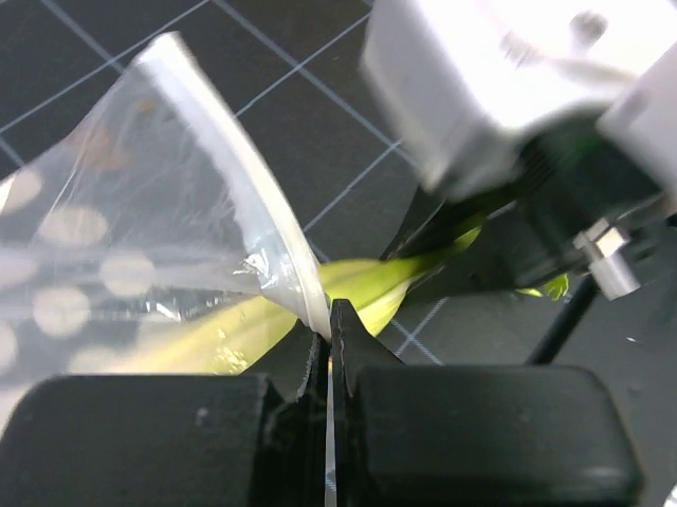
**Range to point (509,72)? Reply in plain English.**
From the viewpoint of this photo, point (509,72) is 61 millimetres away.

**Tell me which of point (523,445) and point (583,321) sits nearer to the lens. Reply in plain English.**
For point (523,445) versus point (583,321), closer to the camera is point (523,445).

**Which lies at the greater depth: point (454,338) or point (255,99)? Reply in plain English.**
When point (454,338) and point (255,99) are compared by camera distance, the farther is point (255,99).

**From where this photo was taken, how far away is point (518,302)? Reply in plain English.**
Along the camera's viewing axis, point (518,302) is 304 millimetres out.

